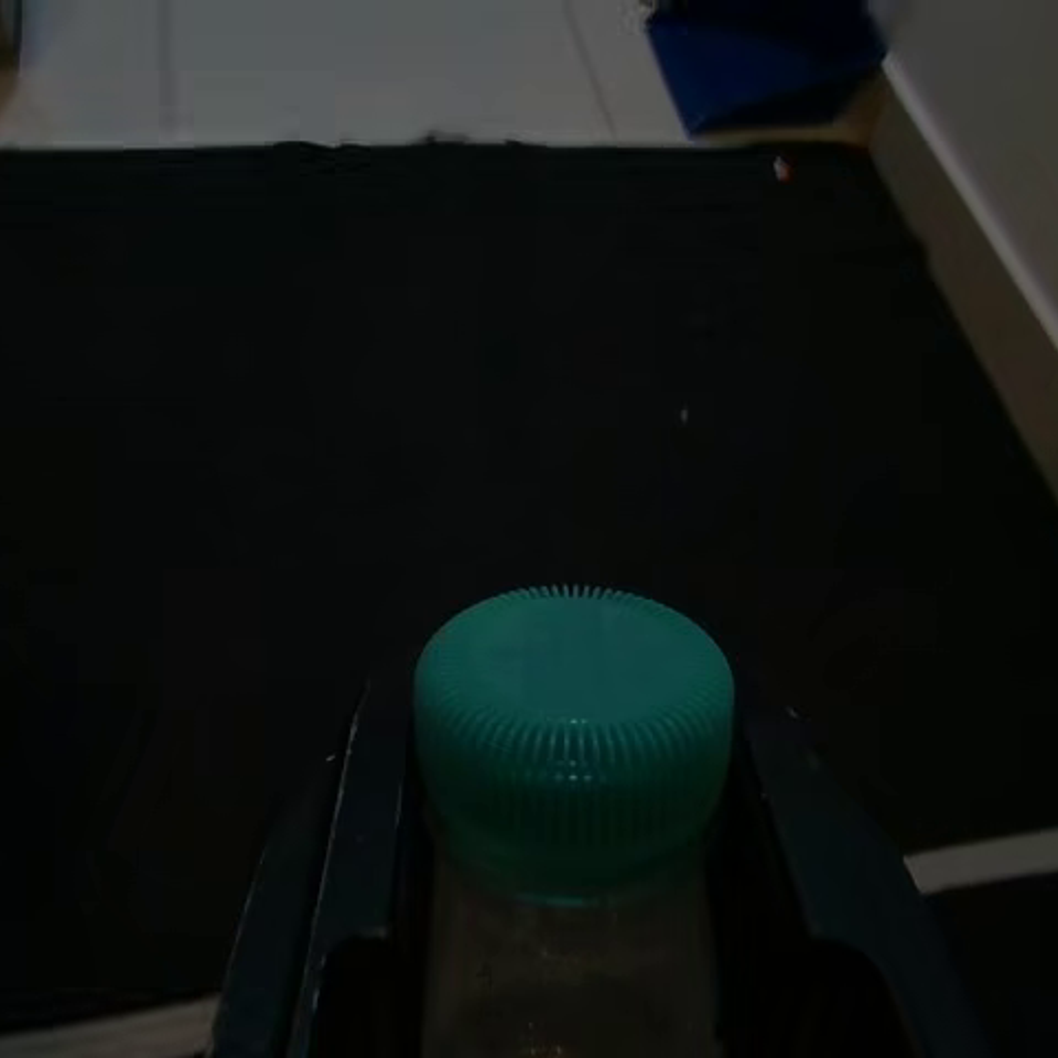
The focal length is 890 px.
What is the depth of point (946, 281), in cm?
89.8
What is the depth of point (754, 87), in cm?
103.6
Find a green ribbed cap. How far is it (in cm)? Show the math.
Pixel: (571, 706)
Edge pixels: (417, 742), (730, 742)
Span in pixels = 730 − 417 = 313 px
True span ≈ 2.6 cm
Distance from the camera = focal length × true span / span in pixels = 890 × 2.6 / 313 = 7.4 cm
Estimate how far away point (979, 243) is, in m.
0.86
